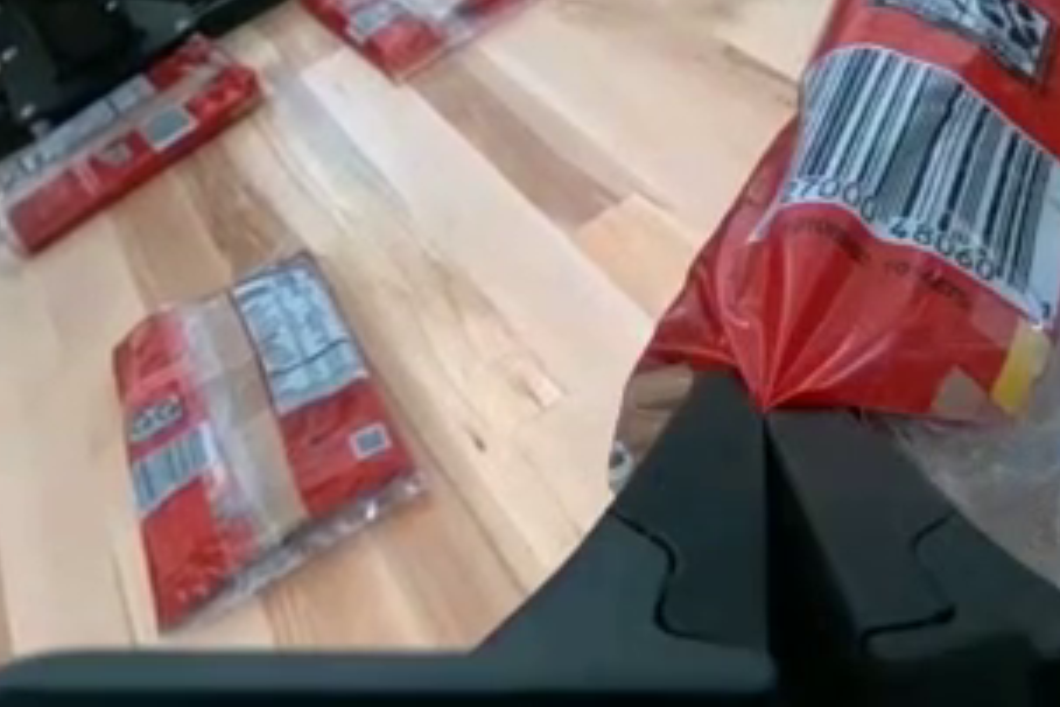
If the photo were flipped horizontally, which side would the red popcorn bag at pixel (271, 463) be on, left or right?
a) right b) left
a) right
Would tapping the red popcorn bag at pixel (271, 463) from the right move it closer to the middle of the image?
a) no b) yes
a) no
